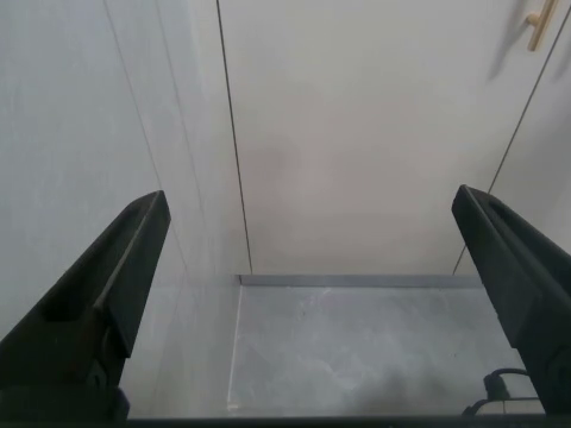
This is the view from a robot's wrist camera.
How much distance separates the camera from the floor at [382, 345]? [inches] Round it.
roughly 30 in
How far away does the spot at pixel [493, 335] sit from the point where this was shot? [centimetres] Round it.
roughly 78 cm
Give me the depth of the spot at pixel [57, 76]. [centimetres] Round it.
roughly 19 cm
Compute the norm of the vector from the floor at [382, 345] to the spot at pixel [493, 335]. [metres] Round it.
roughly 0.23 m
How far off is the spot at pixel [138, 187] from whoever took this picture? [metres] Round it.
roughly 0.29 m
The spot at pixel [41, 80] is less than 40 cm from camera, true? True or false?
true
